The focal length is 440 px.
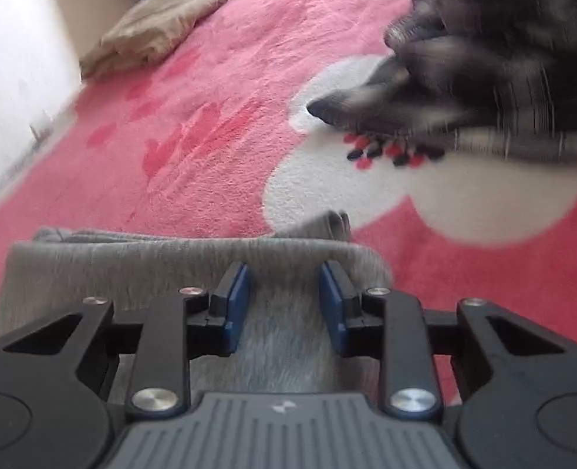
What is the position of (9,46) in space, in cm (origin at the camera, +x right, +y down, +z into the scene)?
(-87.4, -55.1, 106.4)

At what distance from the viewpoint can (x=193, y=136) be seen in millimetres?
372

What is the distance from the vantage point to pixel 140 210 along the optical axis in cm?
32.5

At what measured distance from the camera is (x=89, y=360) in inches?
2.85

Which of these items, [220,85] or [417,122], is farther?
[220,85]

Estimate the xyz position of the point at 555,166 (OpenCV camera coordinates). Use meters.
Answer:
(0.137, -0.030, 0.193)

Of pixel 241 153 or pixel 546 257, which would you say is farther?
pixel 241 153

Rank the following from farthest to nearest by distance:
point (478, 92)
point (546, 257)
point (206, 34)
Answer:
point (206, 34) > point (478, 92) > point (546, 257)

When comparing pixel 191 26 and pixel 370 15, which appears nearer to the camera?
pixel 370 15

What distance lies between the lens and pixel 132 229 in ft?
1.02

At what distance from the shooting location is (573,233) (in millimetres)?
166

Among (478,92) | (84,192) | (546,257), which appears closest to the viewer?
(546,257)

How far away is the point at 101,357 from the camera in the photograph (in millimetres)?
80

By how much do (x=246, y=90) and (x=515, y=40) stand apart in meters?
0.26

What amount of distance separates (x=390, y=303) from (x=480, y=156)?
0.16m

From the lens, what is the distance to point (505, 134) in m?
0.22

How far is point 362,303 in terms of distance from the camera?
10.6 centimetres

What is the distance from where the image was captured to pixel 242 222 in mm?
265

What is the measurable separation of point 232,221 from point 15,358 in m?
0.21

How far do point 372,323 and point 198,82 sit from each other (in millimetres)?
432

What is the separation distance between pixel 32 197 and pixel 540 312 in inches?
19.59

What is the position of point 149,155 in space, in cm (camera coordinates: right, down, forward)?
(-12.8, -7.1, 38.4)

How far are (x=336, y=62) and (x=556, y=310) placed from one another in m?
0.29
